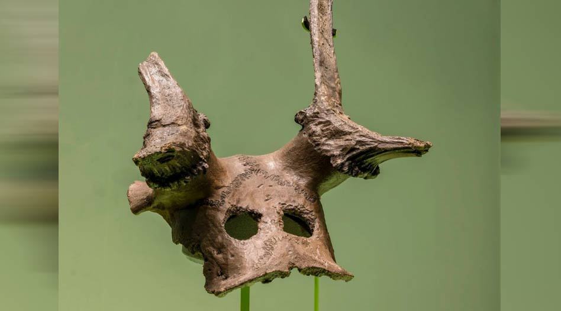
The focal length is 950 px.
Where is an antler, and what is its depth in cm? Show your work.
Position in the image: (170, 142)
Edge pixels: (157, 53), (168, 204)
Apparent size = √((168 − 157)² + (204 − 53)²) = 151 px
Physical size ≈ 13.5 cm
Depth = focal length × physical size / apparent size = 950 × 13.5 / 151 = 84.9 cm
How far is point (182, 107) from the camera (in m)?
0.85
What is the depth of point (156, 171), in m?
0.82
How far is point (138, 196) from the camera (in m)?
0.94
